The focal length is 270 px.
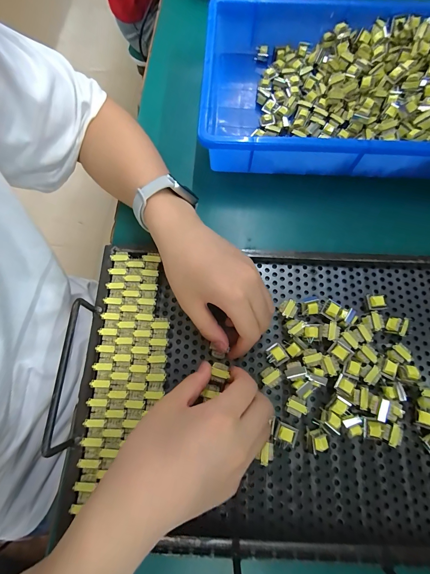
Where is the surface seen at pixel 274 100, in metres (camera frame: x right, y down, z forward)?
(0.081, -0.253, 0.370)

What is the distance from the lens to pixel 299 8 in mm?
364

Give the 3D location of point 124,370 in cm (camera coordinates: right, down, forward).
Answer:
(-8.8, 8.2, 26.6)

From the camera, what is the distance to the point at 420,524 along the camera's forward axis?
0.240 meters

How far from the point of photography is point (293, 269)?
313 mm

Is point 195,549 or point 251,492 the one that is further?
point 251,492

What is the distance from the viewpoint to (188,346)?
288 millimetres

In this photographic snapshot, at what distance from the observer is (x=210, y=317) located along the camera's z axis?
25.1 cm

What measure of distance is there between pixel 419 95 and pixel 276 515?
497 millimetres

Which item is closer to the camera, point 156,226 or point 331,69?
point 156,226

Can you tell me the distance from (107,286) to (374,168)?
33.7 cm

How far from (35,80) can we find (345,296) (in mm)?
368

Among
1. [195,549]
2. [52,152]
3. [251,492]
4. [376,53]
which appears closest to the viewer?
[195,549]

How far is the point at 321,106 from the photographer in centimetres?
36.5

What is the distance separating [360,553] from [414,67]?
0.520 m

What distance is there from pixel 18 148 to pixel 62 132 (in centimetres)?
4.9

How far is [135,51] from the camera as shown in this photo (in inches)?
33.97

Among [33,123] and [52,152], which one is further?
[52,152]

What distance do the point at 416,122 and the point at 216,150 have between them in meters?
0.240

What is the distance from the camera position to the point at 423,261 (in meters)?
0.302

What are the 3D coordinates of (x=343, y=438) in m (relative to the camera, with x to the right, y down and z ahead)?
(0.122, 0.144, 0.259)

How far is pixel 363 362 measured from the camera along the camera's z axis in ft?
0.886

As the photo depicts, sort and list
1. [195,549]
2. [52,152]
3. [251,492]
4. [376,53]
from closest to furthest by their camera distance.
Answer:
1. [195,549]
2. [251,492]
3. [52,152]
4. [376,53]
